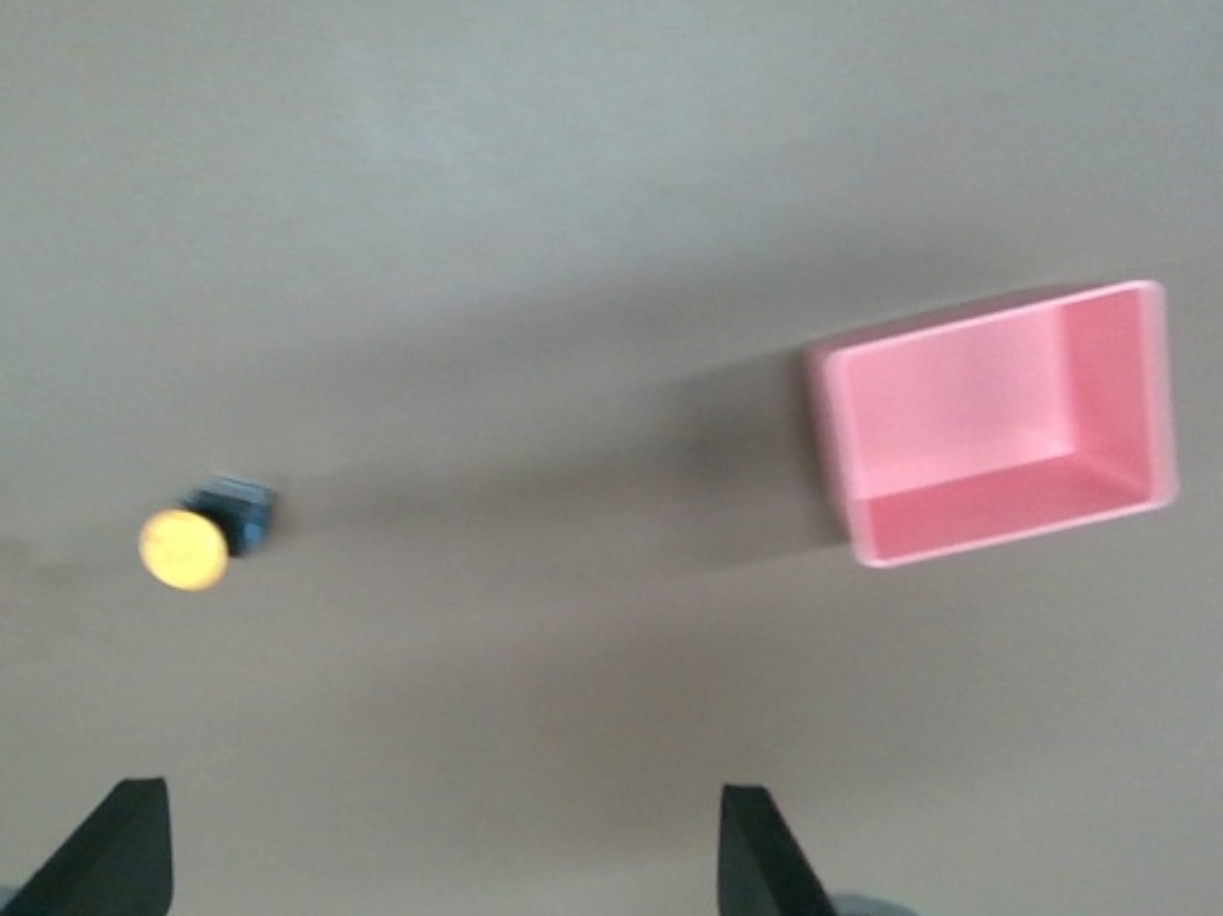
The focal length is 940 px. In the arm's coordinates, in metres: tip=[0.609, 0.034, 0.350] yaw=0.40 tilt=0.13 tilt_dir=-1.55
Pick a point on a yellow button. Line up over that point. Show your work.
Yellow button: at (184, 554)
Where the gripper would land: (521, 422)
Offset right in the image ≈ -0.159 m
Offset up in the image ≈ -0.048 m
Image right, in the arm's axes = (cos(yaw), sin(yaw)) = (cos(0.40), sin(0.40)) = (0.921, 0.389)
Image up, in the arm's axes = (-sin(yaw), cos(yaw)) = (-0.389, 0.921)
Move = offset right × image right + offset up × image up = -0.159 × (0.921, 0.389) + (-0.048) × (-0.389, 0.921) = (-0.128, -0.106) m
Target = tip + move = (0.609, 0.034) + (-0.128, -0.106) = (0.481, -0.072) m
Length of the move = √((-0.128)² + (-0.106)²) = 0.166 m
Lined up before moving (within 0.02 m)? 0.166 ≥ 0.02, so no
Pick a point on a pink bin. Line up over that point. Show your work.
Pink bin: at (997, 421)
Where the gripper would land: (521, 422)
Offset right in the image ≈ 0.254 m
Offset up in the image ≈ -0.001 m
Image right, in the arm's axes = (cos(yaw), sin(yaw)) = (cos(0.40), sin(0.40)) = (0.921, 0.389)
Image up, in the arm's axes = (-sin(yaw), cos(yaw)) = (-0.389, 0.921)
Move = offset right × image right + offset up × image up = 0.254 × (0.921, 0.389) + (-0.001) × (-0.389, 0.921) = (0.234, 0.098) m
Target = tip + move = (0.609, 0.034) + (0.234, 0.098) = (0.843, 0.132) m
Length of the move = √(0.234² + 0.098²) = 0.254 m
Lined up before moving (within 0.02 m)? 0.254 ≥ 0.02, so no
